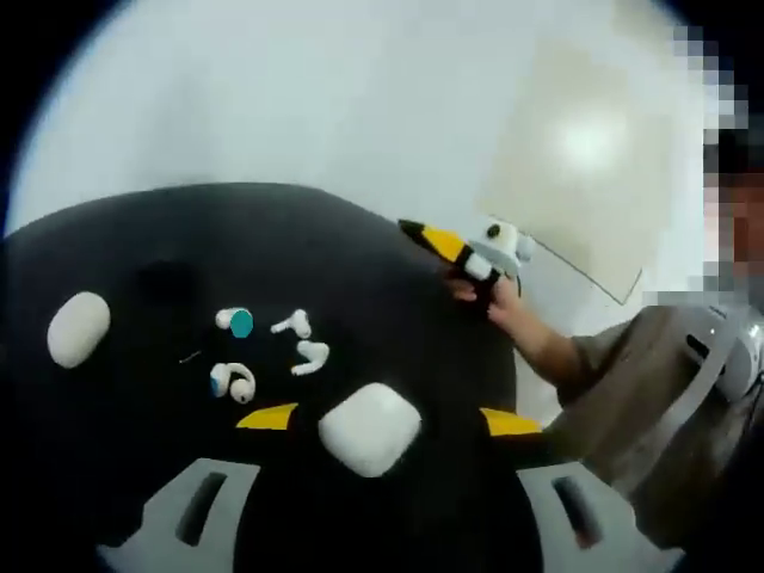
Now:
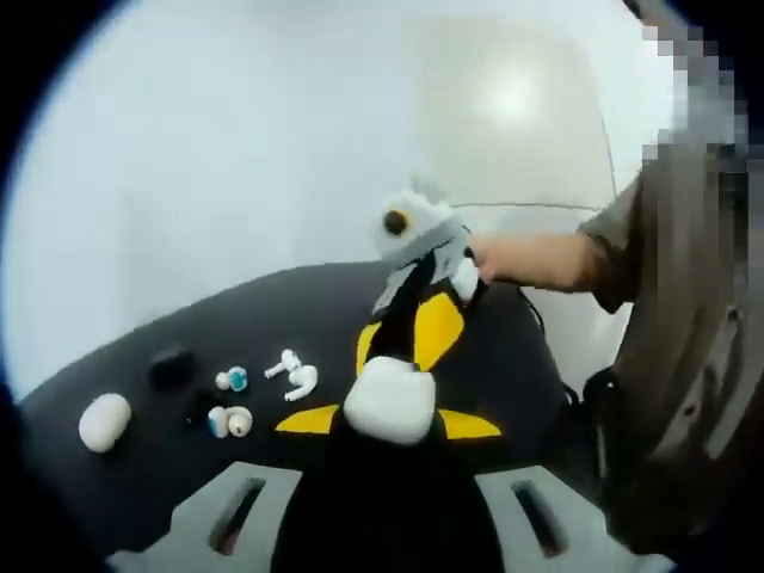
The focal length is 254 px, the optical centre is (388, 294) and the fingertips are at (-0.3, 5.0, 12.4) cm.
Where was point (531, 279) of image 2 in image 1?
[523, 348]
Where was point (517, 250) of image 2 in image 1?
[527, 319]
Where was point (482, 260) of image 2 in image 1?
[499, 303]
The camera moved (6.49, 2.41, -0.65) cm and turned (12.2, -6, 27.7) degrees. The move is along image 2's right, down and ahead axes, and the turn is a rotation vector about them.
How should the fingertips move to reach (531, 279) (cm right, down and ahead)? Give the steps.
Same point in image 1: (523, 348)
Lens distortion: too large to triangulate
Estimated depth ≈ 27.7 cm
Right of the camera ≈ 17.6 cm
Down from the camera ≈ -1.8 cm
Offset = (right, down, depth) - fingertips = (17.6, -1.8, 27.7) - (-0.3, 5.0, 12.4) = (17.9, -6.8, 15.3) cm
Between the fingers? no
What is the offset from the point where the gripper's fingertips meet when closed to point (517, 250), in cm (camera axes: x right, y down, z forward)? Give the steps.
Same point in image 1: (527, 319)
Lens distortion: too large to triangulate
Estimated depth ≈ 27.2 cm
Right of the camera ≈ 15.4 cm
Down from the camera ≈ -5.4 cm
Offset = (right, down, depth) - fingertips = (15.4, -5.4, 27.2) - (-0.3, 5.0, 12.4) = (15.7, -10.4, 14.8) cm
Between the fingers? no
